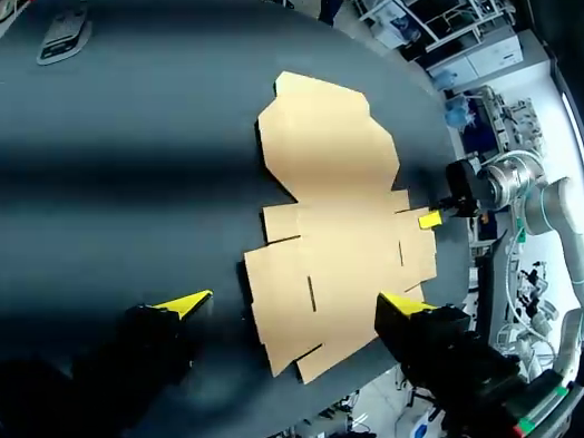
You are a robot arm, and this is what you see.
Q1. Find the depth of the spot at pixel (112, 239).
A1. 6.4in

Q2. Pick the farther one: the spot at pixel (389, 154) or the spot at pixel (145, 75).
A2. The spot at pixel (389, 154)

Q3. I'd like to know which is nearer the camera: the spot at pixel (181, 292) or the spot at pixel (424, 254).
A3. The spot at pixel (181, 292)

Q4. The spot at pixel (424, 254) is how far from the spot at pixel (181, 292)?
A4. 16.6in

